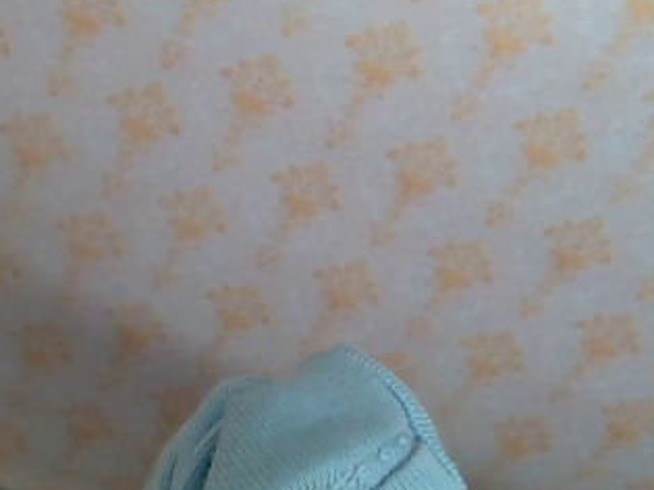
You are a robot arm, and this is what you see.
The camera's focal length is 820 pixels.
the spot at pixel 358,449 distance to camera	0.08 meters
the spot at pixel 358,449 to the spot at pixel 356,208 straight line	0.60 meters
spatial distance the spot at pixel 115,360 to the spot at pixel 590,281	0.41 meters
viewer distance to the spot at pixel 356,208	0.67 meters
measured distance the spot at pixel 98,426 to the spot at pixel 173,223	0.23 meters
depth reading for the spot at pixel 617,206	0.67 meters
